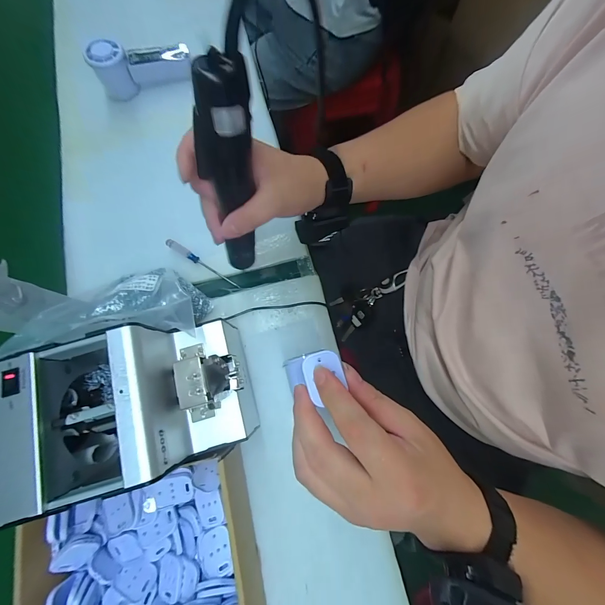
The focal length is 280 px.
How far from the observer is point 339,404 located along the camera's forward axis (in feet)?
0.60

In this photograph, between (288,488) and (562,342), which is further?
(288,488)

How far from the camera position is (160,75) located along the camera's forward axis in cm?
47.6

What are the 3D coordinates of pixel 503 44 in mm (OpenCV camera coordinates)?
(758, -973, 1067)

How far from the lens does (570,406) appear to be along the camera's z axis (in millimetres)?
211

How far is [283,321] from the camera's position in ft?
1.24

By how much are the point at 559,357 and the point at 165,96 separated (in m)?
0.65

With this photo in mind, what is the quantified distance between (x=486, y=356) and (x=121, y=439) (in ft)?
1.08

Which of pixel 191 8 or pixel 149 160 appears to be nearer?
pixel 149 160

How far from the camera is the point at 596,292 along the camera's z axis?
0.616 feet

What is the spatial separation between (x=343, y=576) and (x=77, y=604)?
10.64 inches

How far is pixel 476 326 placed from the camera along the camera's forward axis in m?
0.28

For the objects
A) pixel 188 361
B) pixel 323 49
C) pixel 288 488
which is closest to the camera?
pixel 188 361

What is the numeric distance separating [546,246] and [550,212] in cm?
2.5

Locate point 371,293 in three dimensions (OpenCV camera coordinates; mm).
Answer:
(112, -15, 457)

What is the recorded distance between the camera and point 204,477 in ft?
0.98

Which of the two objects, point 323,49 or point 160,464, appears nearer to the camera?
point 160,464

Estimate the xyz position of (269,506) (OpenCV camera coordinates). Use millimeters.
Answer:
(-42, 258, 357)

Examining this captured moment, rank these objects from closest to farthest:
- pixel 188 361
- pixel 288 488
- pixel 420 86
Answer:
1. pixel 188 361
2. pixel 288 488
3. pixel 420 86

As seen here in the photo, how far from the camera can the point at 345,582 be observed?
12.88 inches

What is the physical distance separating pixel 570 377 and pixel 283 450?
0.32 metres

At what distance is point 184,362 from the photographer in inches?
10.62

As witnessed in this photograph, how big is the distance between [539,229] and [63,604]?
0.53 meters
